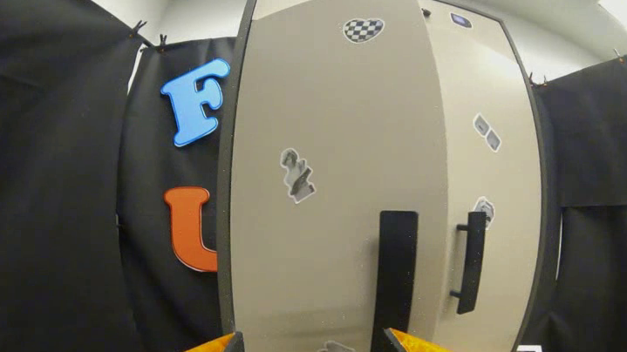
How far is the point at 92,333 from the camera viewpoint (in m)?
0.486

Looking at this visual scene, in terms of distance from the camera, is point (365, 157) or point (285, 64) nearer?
point (365, 157)

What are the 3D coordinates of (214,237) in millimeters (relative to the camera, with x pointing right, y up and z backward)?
(-313, -214, -822)

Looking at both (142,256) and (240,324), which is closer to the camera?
(240,324)

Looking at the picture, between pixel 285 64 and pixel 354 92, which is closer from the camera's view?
pixel 354 92

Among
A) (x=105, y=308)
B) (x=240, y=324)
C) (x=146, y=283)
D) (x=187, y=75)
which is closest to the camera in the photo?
(x=240, y=324)

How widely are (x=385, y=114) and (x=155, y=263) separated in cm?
87.4

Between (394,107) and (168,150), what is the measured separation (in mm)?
814

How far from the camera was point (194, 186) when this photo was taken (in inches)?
33.05

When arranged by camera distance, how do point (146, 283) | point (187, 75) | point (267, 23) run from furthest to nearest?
point (187, 75), point (146, 283), point (267, 23)

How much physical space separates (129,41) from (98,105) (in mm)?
316

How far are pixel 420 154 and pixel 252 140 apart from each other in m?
0.188

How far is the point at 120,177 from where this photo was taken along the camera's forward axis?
76.7 centimetres

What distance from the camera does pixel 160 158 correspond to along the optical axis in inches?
32.53

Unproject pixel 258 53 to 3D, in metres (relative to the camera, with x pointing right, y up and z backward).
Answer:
(-0.073, 0.191, -0.341)

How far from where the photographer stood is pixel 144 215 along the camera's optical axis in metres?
0.781

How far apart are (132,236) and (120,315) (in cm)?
30.8

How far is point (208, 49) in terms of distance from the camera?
895 mm

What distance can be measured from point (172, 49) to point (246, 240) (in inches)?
38.95

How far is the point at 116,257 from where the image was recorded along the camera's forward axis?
2.233 ft

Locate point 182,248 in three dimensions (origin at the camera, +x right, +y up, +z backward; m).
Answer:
(-0.423, -0.254, -0.796)

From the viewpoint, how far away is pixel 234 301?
0.304 m

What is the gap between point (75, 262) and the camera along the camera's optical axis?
51.8 centimetres
